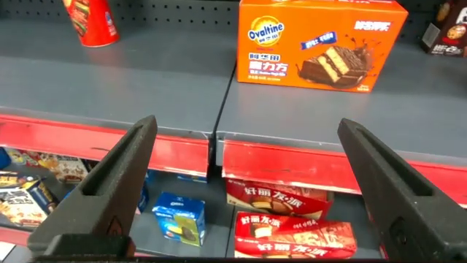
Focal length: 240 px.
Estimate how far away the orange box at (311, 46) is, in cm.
27.7
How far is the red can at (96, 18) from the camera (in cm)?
37.2
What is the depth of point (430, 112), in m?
0.289
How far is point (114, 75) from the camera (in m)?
0.348
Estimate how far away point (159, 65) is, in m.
0.371
